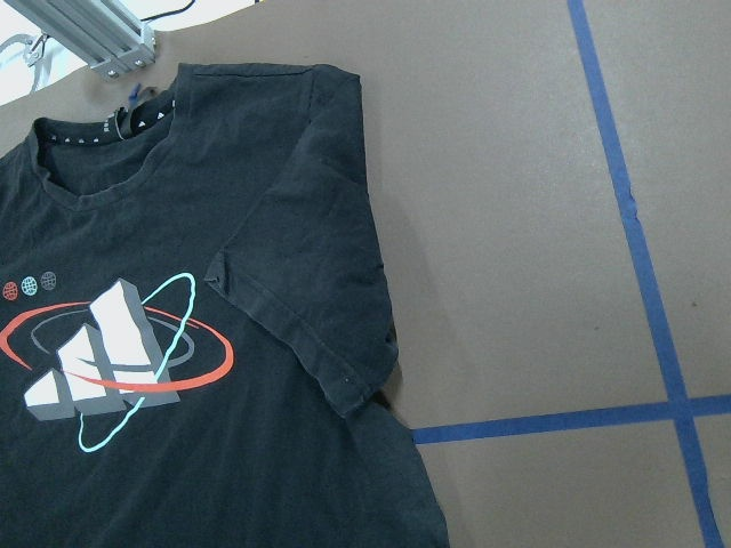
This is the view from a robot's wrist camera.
Q: distance camera the spot at (200,502)
A: 38.0 centimetres
Q: Report the depth value at the spot at (27,436).
A: 45.0 centimetres
Q: what is distance of the spot at (368,210) to the camera
A: 38.1 centimetres
